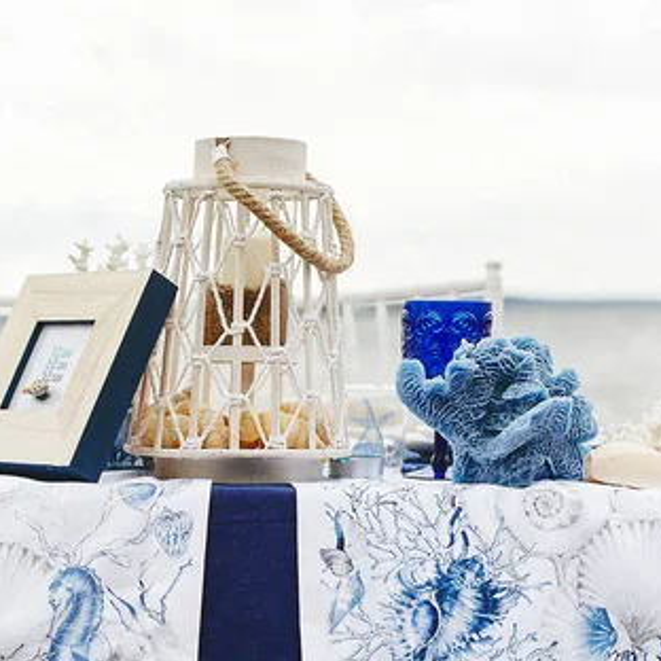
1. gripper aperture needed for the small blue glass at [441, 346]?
0.08 metres
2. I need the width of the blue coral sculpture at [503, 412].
0.18 metres
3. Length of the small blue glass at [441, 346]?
0.17 metres
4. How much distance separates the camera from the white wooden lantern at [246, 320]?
1.79 metres
